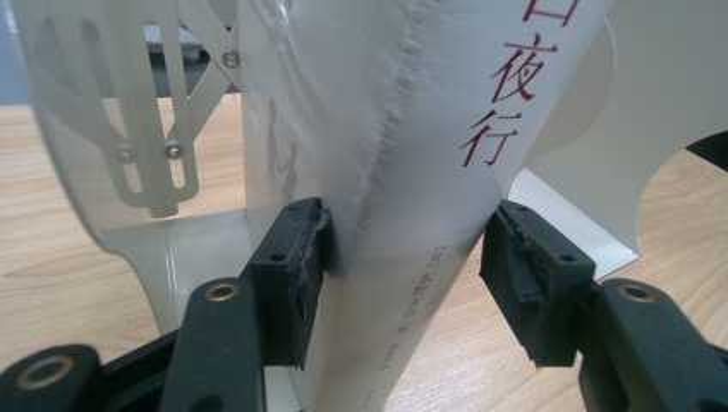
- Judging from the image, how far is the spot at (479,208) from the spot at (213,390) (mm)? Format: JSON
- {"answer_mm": 61}
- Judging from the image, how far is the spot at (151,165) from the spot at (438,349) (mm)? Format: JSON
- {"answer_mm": 180}
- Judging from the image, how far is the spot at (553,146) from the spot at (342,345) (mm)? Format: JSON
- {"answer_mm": 180}
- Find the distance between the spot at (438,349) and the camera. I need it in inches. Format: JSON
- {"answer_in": 7.7}
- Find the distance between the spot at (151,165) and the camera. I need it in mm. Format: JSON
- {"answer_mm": 196}
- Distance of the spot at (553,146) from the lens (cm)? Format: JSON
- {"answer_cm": 21.6}
